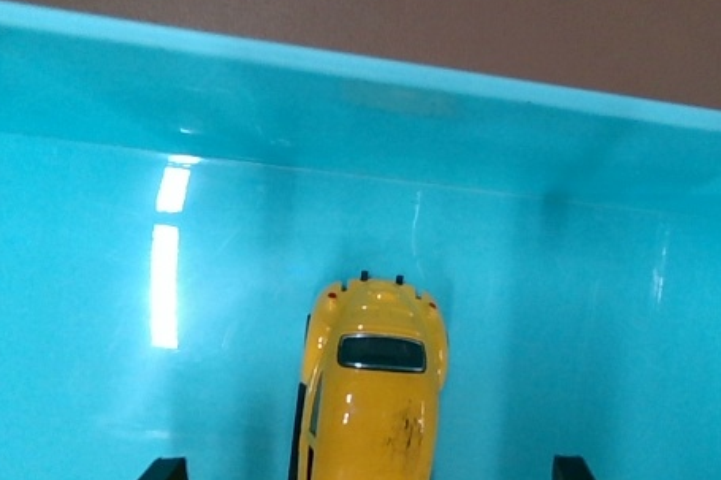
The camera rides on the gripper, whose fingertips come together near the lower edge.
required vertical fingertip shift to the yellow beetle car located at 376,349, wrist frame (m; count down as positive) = -0.029
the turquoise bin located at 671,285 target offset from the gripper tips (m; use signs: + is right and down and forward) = +0.107, -0.038, +0.068
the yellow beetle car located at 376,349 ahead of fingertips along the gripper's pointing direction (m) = 0.013
